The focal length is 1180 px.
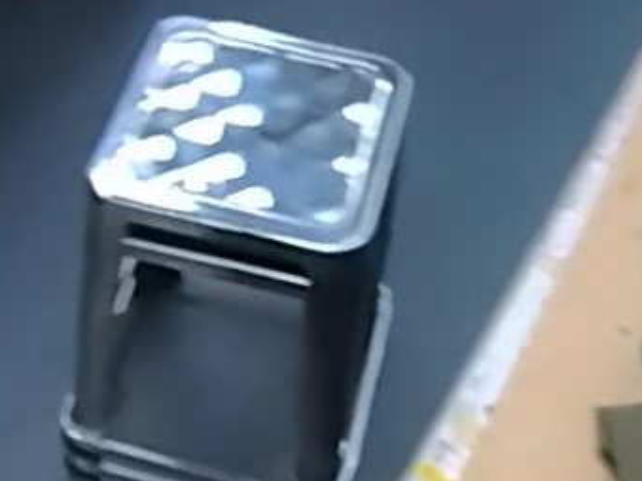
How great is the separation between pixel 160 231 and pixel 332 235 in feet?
0.56

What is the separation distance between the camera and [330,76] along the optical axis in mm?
1266

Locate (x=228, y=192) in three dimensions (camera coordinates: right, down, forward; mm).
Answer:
(-93, -48, 1186)

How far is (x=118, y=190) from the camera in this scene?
3.819ft

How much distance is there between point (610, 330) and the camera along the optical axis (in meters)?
0.81

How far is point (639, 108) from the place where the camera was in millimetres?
950

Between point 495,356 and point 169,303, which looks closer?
point 495,356

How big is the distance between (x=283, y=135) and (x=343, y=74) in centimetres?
12.6

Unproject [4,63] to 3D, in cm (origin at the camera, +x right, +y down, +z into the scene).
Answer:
(-57.6, -32.3, 213.2)

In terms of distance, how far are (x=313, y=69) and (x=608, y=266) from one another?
507mm

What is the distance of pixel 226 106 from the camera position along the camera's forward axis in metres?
1.23

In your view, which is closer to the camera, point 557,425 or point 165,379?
point 557,425

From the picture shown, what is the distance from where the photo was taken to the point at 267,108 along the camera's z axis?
124.1 centimetres

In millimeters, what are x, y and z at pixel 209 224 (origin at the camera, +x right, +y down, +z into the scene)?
(-109, -16, 1153)

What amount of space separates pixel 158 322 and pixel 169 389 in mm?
100

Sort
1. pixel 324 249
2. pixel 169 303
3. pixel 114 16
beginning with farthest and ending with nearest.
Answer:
pixel 114 16
pixel 169 303
pixel 324 249

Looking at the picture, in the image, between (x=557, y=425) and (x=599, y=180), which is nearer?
(x=557, y=425)

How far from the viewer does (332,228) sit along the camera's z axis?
113.2 centimetres

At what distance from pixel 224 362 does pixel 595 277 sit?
93.8 cm

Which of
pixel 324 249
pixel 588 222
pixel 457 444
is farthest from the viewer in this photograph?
pixel 324 249

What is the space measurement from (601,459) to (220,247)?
20.50 inches

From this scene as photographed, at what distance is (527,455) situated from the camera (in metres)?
0.74

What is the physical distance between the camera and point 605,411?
762 mm
